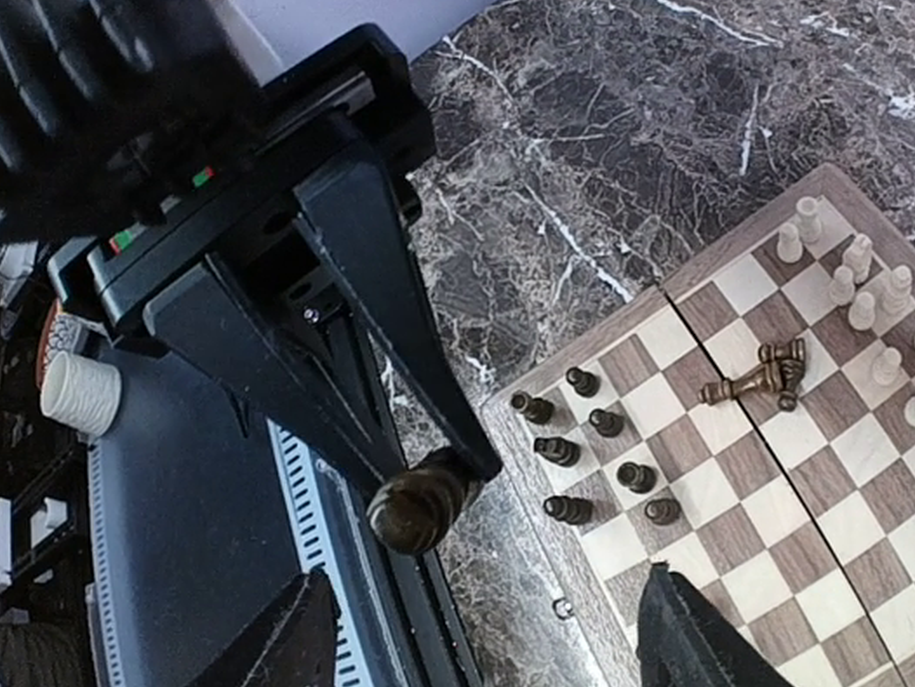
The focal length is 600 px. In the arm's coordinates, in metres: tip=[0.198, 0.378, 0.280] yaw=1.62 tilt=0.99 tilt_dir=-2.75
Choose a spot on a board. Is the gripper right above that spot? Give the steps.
Board: at (823, 534)
Spot straight below the gripper: (697, 575)
Offset right in the image ≈ 0.074 m
Offset up in the image ≈ 0.012 m
Image right, in the arm's axes = (cos(yaw), sin(yaw)) = (cos(1.62), sin(1.62)) = (-0.049, 0.999)
Image up, in the arm's axes = (-sin(yaw), cos(yaw)) = (-0.999, -0.049)
Move = offset right × image right + offset up × image up = 0.074 × (-0.049, 0.999) + 0.012 × (-0.999, -0.049) = (-0.016, 0.073) m
Goal = tip + move = (0.198, 0.378) + (-0.016, 0.073) = (0.182, 0.451) m
Length of the move = √((-0.016)² + 0.073²) = 0.075 m
Lined up (within 0.02 m)? 0.075 ≥ 0.02, so no
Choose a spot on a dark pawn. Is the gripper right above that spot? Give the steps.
Dark pawn: at (557, 449)
Spot straight below the gripper: (697, 575)
Offset right in the image ≈ -0.065 m
Offset up in the image ≈ 0.076 m
Image right, in the arm's axes = (cos(yaw), sin(yaw)) = (cos(1.62), sin(1.62)) = (-0.049, 0.999)
Image up, in the arm's axes = (-sin(yaw), cos(yaw)) = (-0.999, -0.049)
Move = offset right × image right + offset up × image up = -0.065 × (-0.049, 0.999) + 0.076 × (-0.999, -0.049) = (-0.073, -0.069) m
Goal = tip + move = (0.198, 0.378) + (-0.073, -0.069) = (0.125, 0.309) m
Length of the move = √((-0.073)² + (-0.069)²) = 0.100 m
Lined up (within 0.02 m)? 0.100 ≥ 0.02, so no
